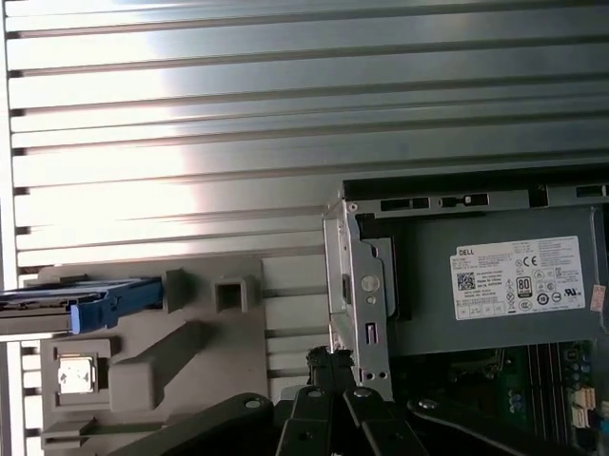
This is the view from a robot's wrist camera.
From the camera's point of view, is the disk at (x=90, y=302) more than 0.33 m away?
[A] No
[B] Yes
A
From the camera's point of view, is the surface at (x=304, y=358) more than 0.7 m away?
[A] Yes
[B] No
B
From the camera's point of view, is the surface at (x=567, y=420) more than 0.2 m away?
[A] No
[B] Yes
B
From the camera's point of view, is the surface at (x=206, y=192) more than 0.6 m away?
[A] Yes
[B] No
B
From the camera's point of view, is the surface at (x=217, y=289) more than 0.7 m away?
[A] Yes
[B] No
B
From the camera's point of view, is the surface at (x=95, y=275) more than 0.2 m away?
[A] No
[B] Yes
B
